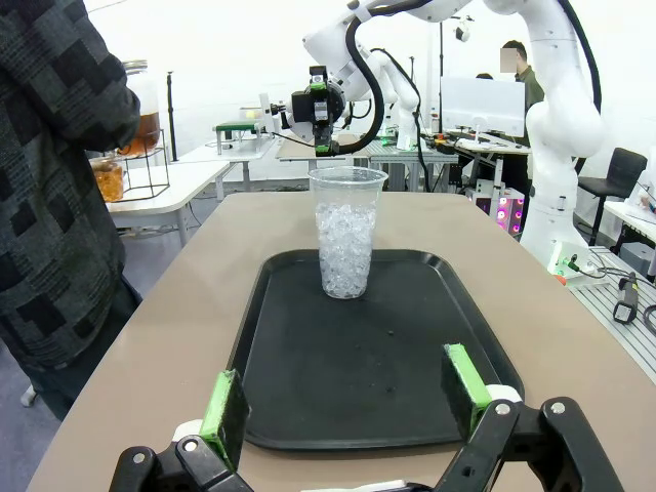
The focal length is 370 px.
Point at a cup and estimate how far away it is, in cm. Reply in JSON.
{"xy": [346, 192], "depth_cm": 38.5}
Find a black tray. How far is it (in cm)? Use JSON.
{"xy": [340, 374], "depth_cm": 33.6}
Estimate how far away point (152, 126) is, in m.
0.88
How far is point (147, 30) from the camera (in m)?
2.85
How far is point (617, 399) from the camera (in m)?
0.27
